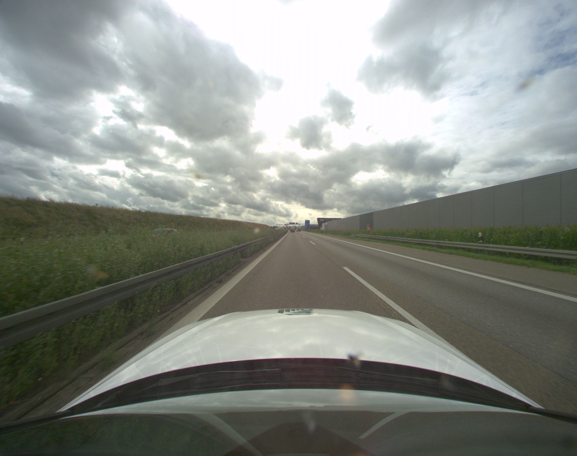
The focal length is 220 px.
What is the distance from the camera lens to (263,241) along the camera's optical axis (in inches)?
660

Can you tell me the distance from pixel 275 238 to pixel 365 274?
22.2 meters

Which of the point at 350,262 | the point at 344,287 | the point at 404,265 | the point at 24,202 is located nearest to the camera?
the point at 344,287

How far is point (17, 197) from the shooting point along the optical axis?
22209 mm

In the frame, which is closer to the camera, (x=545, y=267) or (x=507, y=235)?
(x=545, y=267)

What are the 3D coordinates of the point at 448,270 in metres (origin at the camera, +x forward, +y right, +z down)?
(7.52, 5.43, 1.51)

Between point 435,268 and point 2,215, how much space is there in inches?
1283

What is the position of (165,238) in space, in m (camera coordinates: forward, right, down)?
(5.37, -3.15, 0.28)

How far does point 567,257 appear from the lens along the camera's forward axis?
27.9 feet

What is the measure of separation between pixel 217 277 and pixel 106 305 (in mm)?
3999

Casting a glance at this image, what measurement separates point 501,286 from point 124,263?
8.23m

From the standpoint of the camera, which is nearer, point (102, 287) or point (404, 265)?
point (102, 287)

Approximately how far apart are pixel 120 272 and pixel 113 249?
1.28 feet

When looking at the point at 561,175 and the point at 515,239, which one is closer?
the point at 515,239

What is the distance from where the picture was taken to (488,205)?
6286cm

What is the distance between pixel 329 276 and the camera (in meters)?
6.78

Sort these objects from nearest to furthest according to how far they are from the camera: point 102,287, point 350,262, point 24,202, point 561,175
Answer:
point 102,287
point 350,262
point 24,202
point 561,175

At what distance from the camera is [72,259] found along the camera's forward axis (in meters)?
2.73

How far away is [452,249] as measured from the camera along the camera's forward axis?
1496 centimetres

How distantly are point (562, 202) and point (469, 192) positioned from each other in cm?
2455

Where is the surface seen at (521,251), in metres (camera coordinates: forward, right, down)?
(10.29, 10.89, 1.15)

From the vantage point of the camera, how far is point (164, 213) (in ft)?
155

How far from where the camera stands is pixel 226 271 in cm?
787
